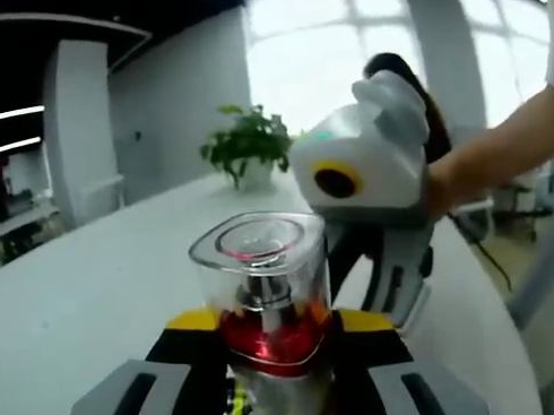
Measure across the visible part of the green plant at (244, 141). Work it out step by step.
Actual size ≈ 35.0 cm
Edge pixels: (202, 156), (285, 127)
Apparent size = √((285 - 202)² + (156 - 127)²) = 88 px
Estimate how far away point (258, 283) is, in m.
0.069
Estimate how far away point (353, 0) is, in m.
1.750
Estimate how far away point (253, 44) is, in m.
2.191
